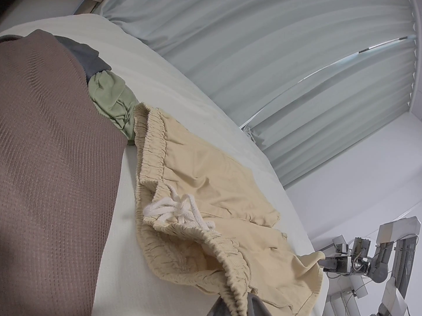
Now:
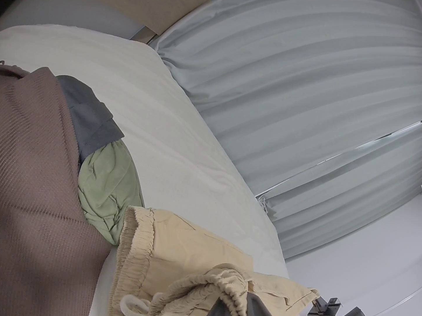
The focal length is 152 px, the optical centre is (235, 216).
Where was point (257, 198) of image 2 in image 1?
[242, 129]
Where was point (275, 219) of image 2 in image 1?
[264, 147]
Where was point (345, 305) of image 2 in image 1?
[347, 222]
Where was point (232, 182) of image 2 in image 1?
[214, 112]
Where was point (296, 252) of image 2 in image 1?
[291, 177]
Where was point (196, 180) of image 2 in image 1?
[181, 105]
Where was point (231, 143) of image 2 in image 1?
[202, 78]
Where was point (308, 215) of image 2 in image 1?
[296, 137]
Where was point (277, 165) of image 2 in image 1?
[255, 90]
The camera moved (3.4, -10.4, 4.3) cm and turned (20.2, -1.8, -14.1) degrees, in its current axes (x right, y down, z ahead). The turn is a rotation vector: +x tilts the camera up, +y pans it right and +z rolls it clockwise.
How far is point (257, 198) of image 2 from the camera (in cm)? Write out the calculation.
Match in image 1: (242, 129)
Lens distortion: too large to triangulate
Depth ≈ 145.0 cm
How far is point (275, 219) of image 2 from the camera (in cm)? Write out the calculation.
Match in image 1: (264, 147)
Lens distortion: small
Without the rotation = (264, 147) rotated by (-20.2, 1.8, 14.1) degrees = (275, 213)
Disparity in y = 213 - 219 = -6 px, too small to triangulate
Depth ≈ 166.7 cm
